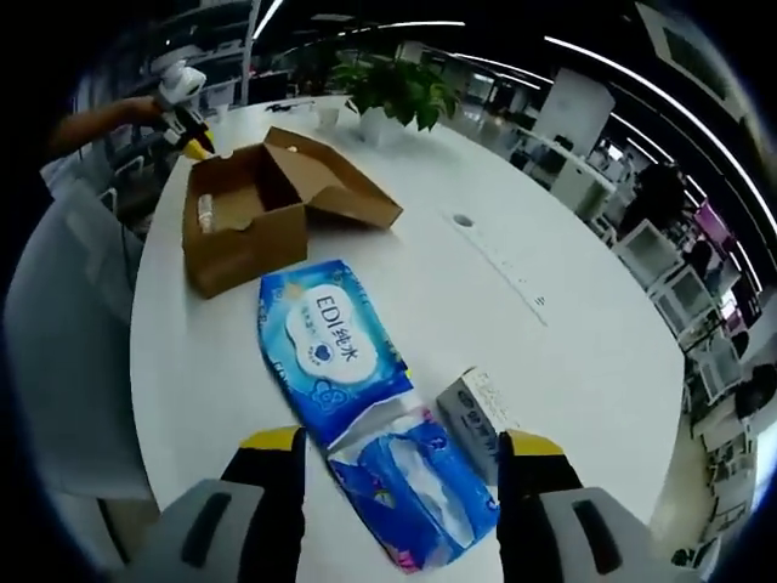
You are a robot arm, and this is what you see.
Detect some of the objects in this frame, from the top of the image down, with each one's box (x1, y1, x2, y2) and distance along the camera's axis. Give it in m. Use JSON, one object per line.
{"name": "brown cardboard box", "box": [182, 128, 402, 298], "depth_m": 0.404}
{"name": "small white bottle", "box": [198, 194, 215, 234], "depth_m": 0.312}
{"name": "blue wet wipes pack", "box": [259, 260, 412, 448], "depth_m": 0.236}
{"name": "small white box", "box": [437, 367, 518, 485], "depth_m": 0.204}
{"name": "blue wet wipes pack", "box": [328, 409, 499, 572], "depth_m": 0.149}

